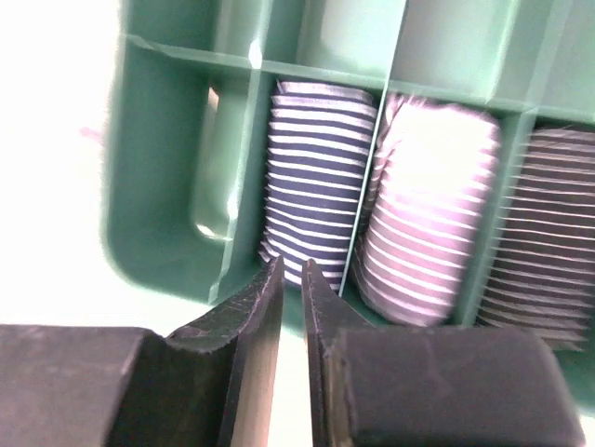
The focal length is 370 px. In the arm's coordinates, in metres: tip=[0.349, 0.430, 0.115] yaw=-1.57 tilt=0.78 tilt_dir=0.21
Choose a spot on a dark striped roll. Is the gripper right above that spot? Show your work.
Dark striped roll: at (321, 132)
Spot straight below the gripper: (309, 250)
Offset right in the image ≈ 0.006 m
Offset up in the image ≈ 0.057 m
Image right, in the arm's axes = (cos(yaw), sin(yaw)) = (cos(-1.57), sin(-1.57)) = (0.001, -1.000)
Image up, in the arm's axes = (-sin(yaw), cos(yaw)) = (1.000, 0.001)
Move = offset right × image right + offset up × image up = 0.006 × (0.001, -1.000) + 0.057 × (1.000, 0.001) = (0.057, -0.006) m
Target = tip + move = (0.349, 0.430) + (0.057, -0.006) = (0.406, 0.424) m
Length of the move = √(0.057² + (-0.006)²) = 0.057 m
Lined up (within 0.02 m)? 0.057 ≥ 0.02, so no
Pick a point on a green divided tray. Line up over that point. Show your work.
Green divided tray: at (201, 64)
Spot straight below the gripper: (309, 250)
Offset right in the image ≈ -0.056 m
Offset up in the image ≈ 0.093 m
Image right, in the arm's axes = (cos(yaw), sin(yaw)) = (cos(-1.57), sin(-1.57)) = (0.001, -1.000)
Image up, in the arm's axes = (-sin(yaw), cos(yaw)) = (1.000, 0.001)
Move = offset right × image right + offset up × image up = -0.056 × (0.001, -1.000) + 0.093 × (1.000, 0.001) = (0.093, 0.056) m
Target = tip + move = (0.349, 0.430) + (0.093, 0.056) = (0.442, 0.486) m
Length of the move = √(0.093² + 0.056²) = 0.109 m
Lined up already (within 0.02 m)? 0.109 ≥ 0.02, so no
